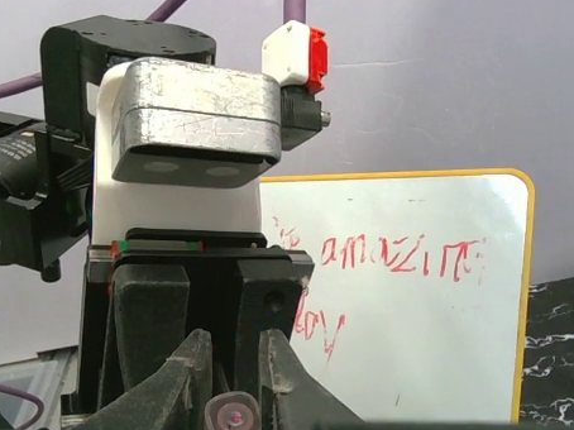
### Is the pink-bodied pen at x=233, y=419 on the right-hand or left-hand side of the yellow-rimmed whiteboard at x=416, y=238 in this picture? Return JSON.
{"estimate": "left"}

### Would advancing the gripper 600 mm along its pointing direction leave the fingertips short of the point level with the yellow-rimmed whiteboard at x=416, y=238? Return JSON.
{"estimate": false}

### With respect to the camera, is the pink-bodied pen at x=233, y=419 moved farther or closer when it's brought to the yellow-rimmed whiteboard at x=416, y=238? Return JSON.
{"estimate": "farther"}

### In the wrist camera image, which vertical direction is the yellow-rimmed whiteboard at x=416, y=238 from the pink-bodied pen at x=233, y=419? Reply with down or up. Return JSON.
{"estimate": "up"}

